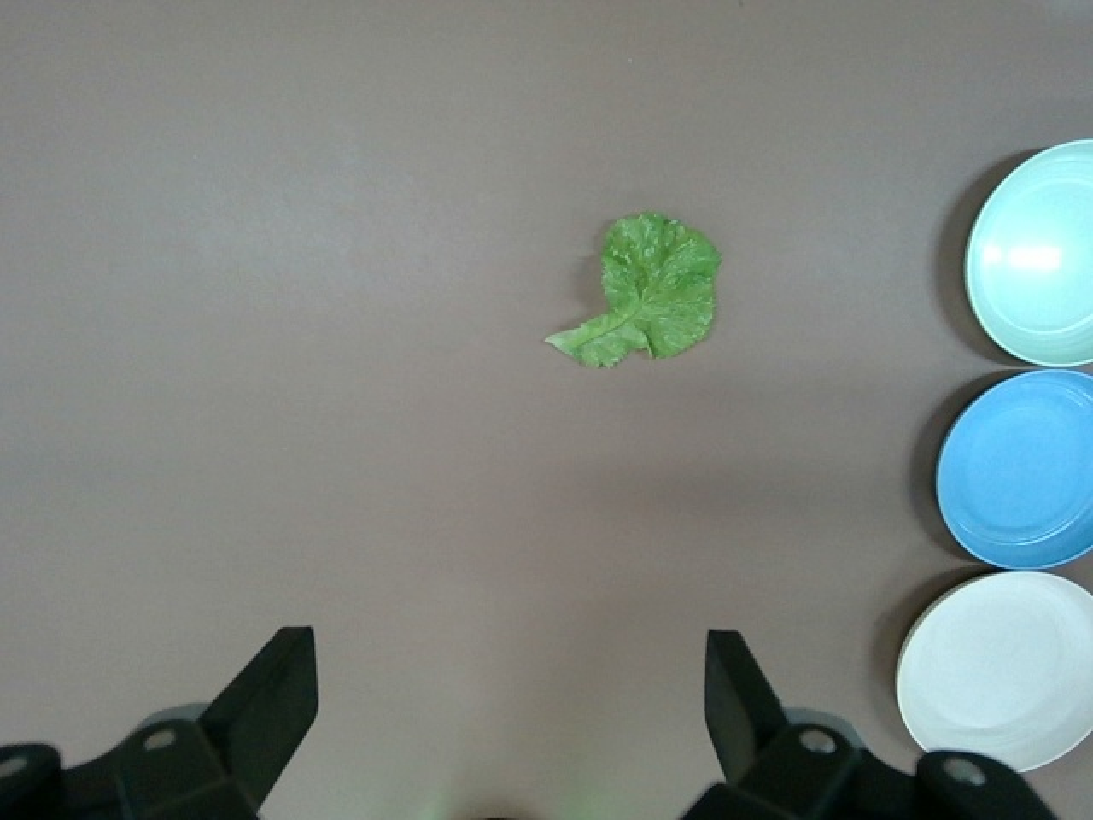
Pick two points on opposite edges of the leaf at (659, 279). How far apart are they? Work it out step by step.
Physical size ≈ 14.2 cm
Endpoints: (610, 366), (689, 228)
Apparent size = √((689 - 610)² + (366 - 228)²) = 159 px
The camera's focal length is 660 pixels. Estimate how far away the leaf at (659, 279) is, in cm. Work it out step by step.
Depth = focal length · physical size / apparent size = 660 · 14.2 / 159 = 58.9 cm
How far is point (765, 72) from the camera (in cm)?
57.9
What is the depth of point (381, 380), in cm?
62.0
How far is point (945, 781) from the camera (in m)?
0.093
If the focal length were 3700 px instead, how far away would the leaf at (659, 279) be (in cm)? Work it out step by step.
Depth = focal length · physical size / apparent size = 3700 · 14.2 / 159 = 330.4 cm
